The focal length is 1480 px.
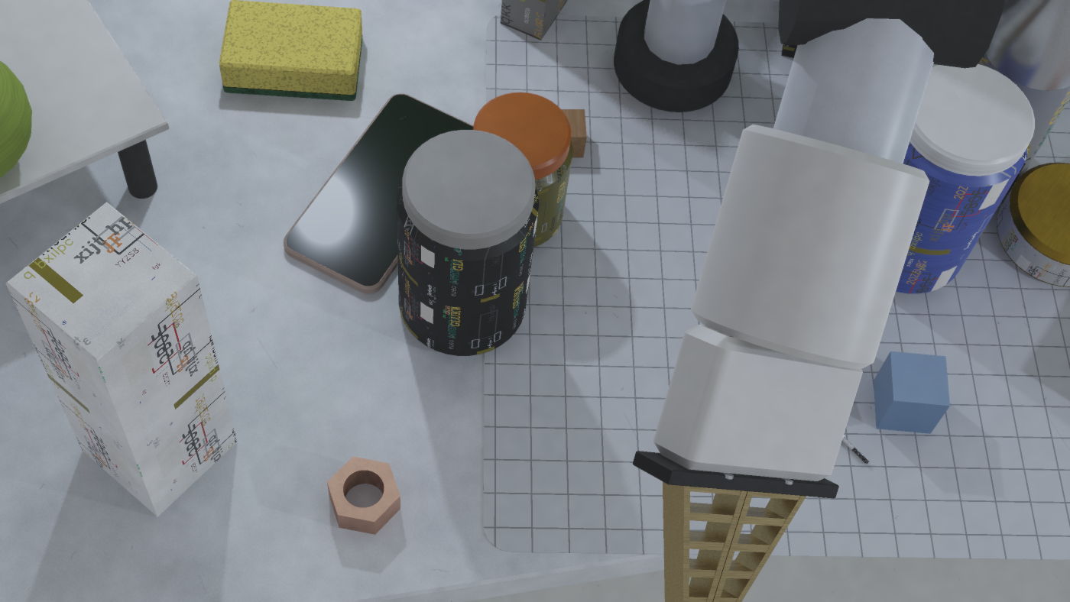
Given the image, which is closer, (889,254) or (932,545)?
(889,254)

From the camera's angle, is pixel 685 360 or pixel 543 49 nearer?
pixel 685 360

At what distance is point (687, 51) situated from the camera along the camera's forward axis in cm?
103.3

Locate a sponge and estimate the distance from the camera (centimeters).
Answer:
(291, 50), 103.1 centimeters

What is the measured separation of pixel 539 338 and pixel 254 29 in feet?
0.991

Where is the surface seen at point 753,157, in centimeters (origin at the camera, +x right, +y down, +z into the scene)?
(8.2, -5.4, 55.5)

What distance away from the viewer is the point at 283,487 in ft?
2.955

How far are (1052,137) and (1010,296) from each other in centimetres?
14.6

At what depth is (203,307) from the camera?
0.770 m

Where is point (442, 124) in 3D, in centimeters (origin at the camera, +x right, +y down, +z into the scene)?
(-6.5, -12.4, 103.8)

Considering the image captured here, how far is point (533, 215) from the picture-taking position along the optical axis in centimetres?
86.5

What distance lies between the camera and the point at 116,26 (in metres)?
1.072

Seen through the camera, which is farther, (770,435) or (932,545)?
(932,545)

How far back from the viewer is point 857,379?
594 mm

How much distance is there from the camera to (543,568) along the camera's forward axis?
0.886m

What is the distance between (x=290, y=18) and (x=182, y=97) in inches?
3.72

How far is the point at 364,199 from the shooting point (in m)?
1.001

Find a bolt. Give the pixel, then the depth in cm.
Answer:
(854, 450), 93.6 cm

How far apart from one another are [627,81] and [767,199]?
0.529 meters
